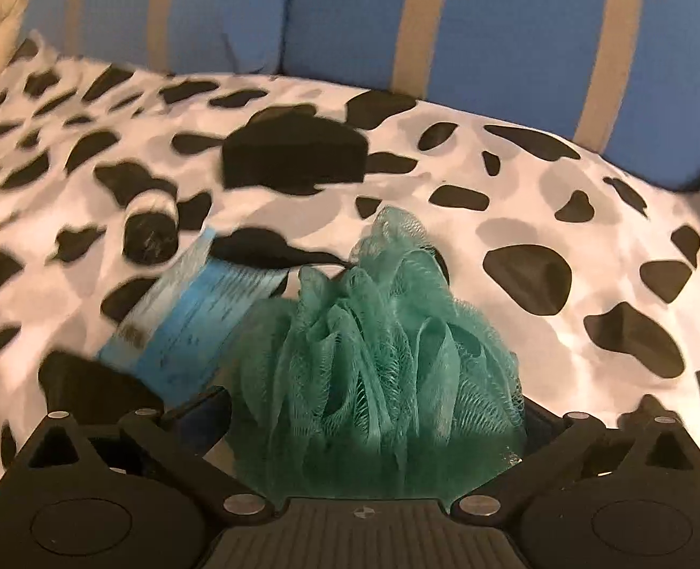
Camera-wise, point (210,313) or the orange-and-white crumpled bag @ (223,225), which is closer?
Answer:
This image doesn't seem to have an orange-and-white crumpled bag in it.
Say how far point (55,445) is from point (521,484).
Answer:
They're about 0.097 m apart.
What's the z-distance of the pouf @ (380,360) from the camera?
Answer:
I'd say 0.090 m.
